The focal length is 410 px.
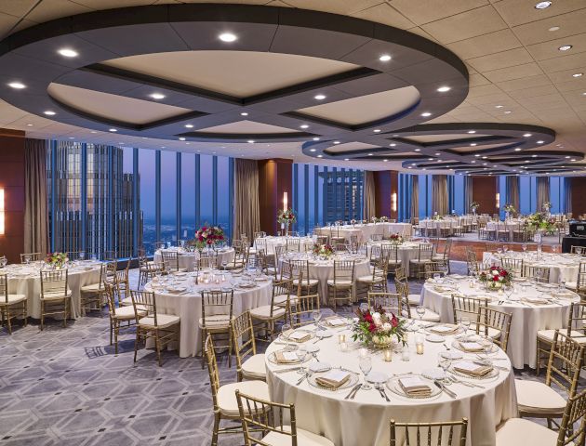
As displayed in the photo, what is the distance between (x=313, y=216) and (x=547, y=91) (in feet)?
48.8

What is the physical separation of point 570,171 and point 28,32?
85.9ft

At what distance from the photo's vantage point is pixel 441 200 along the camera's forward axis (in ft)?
90.0

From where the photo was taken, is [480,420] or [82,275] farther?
[82,275]

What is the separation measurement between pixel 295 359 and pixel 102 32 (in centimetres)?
304

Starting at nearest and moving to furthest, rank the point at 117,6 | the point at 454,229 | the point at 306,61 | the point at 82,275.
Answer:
the point at 117,6, the point at 306,61, the point at 82,275, the point at 454,229

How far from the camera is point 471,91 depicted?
5949 millimetres

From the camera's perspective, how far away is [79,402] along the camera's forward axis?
4.17m

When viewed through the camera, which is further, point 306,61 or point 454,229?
point 454,229

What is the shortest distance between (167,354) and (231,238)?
10309 mm

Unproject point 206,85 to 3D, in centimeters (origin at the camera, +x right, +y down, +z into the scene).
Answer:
(-121, -191, 567)

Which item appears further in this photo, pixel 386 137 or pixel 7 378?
pixel 386 137

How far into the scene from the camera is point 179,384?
461cm

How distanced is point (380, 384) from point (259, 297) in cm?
367

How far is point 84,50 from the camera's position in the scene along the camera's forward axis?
3713 millimetres

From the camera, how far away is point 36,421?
3.81 m

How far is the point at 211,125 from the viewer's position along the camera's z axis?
25.4 ft

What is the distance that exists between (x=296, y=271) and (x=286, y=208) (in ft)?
26.7

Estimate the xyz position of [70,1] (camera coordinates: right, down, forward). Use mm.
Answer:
(-1684, -1677, 3078)

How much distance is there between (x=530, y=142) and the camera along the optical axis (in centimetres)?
1039

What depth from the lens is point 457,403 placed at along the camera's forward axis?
252 centimetres

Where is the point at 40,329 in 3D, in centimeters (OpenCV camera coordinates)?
(-409, 173, 660)

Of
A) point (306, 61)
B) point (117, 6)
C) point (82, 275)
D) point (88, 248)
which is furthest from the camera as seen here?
point (88, 248)
